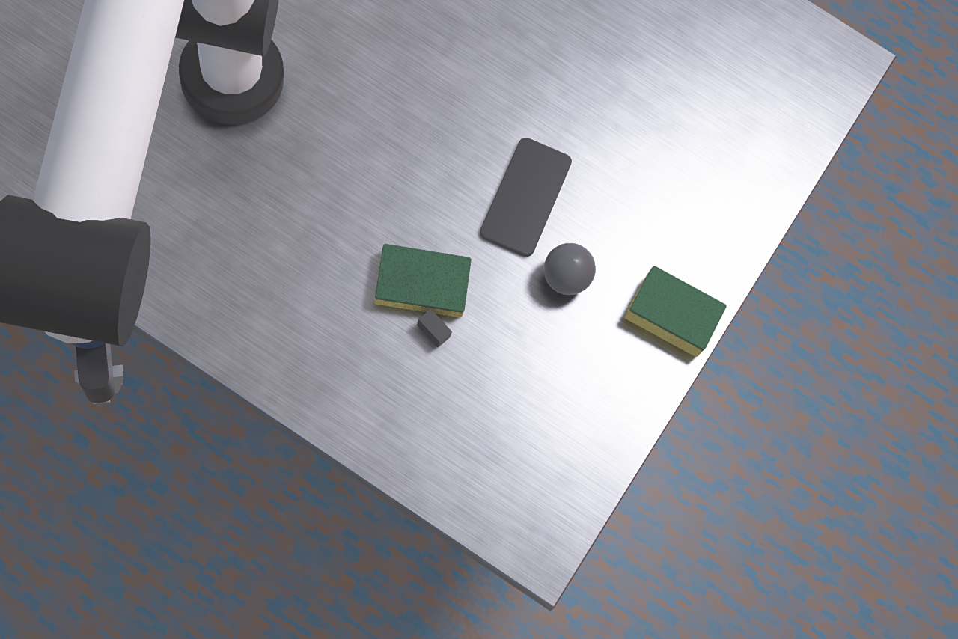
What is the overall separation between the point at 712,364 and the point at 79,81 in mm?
1787

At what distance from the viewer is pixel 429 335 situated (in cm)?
182.5

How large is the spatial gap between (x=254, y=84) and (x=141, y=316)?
33.4 centimetres

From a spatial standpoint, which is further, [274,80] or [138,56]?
[274,80]

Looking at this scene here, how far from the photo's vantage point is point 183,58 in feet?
6.146

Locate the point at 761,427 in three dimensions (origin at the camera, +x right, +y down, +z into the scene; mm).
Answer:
(531, 203, 2729)

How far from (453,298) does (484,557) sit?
0.323 m

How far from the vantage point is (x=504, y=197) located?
6.229 feet

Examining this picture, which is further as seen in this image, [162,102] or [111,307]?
[162,102]

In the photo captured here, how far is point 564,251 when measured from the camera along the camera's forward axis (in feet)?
5.996

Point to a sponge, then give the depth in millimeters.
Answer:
[676, 311], 1848 millimeters

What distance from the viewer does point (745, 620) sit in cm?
261.4

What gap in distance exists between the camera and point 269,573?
2.536m

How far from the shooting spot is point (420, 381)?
5.966 ft

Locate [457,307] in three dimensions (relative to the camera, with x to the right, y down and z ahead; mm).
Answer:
(-27, -16, 1825)

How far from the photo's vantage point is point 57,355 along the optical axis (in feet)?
8.550

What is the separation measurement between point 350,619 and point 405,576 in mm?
121

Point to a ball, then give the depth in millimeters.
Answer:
[569,268], 1819 millimeters
